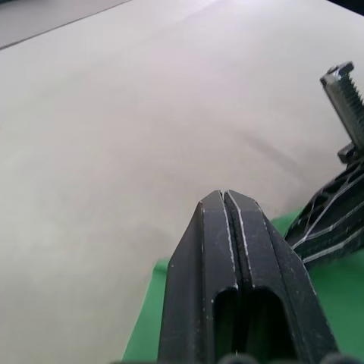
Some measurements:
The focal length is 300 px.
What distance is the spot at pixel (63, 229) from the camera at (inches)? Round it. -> 6 inches
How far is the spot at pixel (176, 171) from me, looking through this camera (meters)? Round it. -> 0.19 meters
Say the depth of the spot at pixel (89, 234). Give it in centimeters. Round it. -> 15 centimeters
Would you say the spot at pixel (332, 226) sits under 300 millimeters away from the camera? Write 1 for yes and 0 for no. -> 1
